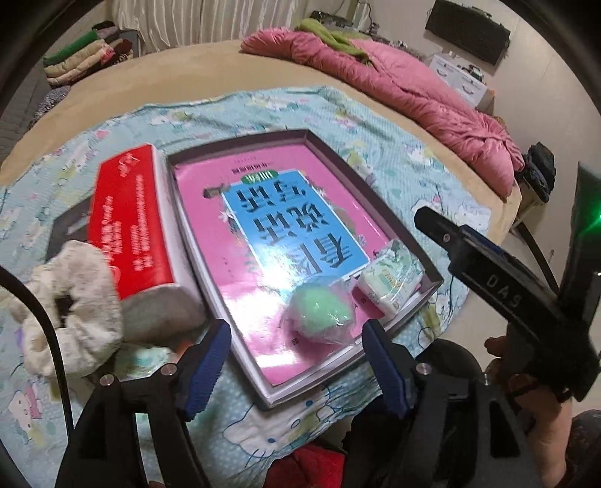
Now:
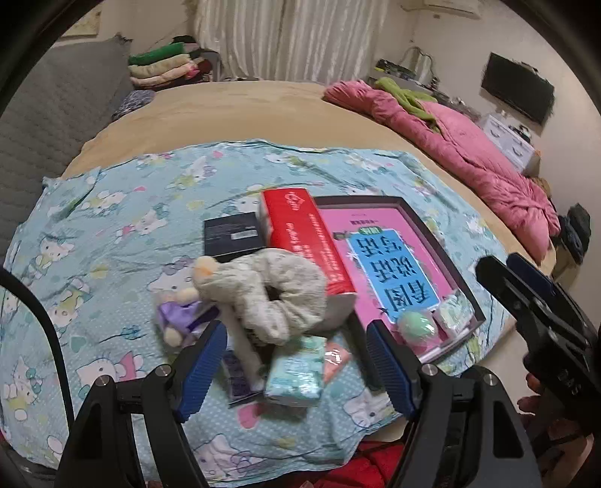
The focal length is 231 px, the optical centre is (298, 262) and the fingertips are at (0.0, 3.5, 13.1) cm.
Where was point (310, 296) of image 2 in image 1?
[92, 306]
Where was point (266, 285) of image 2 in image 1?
[64, 294]
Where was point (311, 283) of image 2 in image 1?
[90, 286]
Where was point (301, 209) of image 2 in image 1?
[131, 173]
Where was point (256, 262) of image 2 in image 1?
[56, 265]
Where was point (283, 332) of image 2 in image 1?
[70, 361]
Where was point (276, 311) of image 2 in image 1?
[64, 331]
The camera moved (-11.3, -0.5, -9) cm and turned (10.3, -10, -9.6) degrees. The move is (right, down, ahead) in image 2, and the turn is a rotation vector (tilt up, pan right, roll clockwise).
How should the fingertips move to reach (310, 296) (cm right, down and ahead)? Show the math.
Same point in image 1: (92, 306)
Lens distortion: too large to triangulate
Depth by eye: about 19.3 cm
Right of the camera = (x - centre x) * depth / focal length = (310 - 298) * 19.3 / 231 = 1.0 cm
Down from the camera = (y - centre y) * depth / focal length = (296 - 262) * 19.3 / 231 = 2.8 cm
From the fingertips = (right, down, depth) - fingertips = (1.0, 2.8, 19.3) - (0.0, 3.5, 13.1) = (1.0, -0.7, 6.2) cm
Would the fingertips close on that exact spot? no
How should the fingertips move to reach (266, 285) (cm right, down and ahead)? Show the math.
Same point in image 1: (64, 294)
Lens distortion: too large to triangulate
Depth by eye: about 20.4 cm
Right of the camera = (x - centre x) * depth / focal length = (266 - 298) * 20.4 / 231 = -2.8 cm
Down from the camera = (y - centre y) * depth / focal length = (285 - 262) * 20.4 / 231 = 2.0 cm
From the fingertips = (right, down, depth) - fingertips = (-2.8, 2.0, 20.4) - (0.0, 3.5, 13.1) = (-2.8, -1.5, 7.3) cm
Would the fingertips close on that exact spot? no
